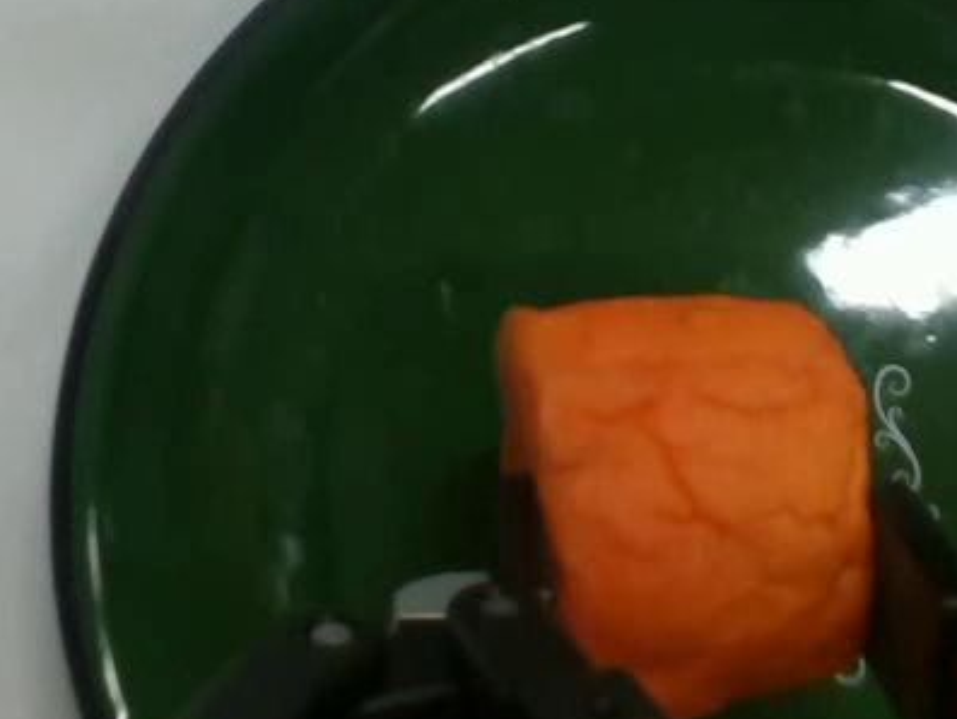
What's the orange block at [690, 490]'s width, in centimeters? A rough figure will do. Leave out the unit.
=> 4
Now find how far the orange block at [690, 490] is from the green plate at [316, 317]. (Unit: centimeters) A rough figure will do. Leave out the unit.
=> 10
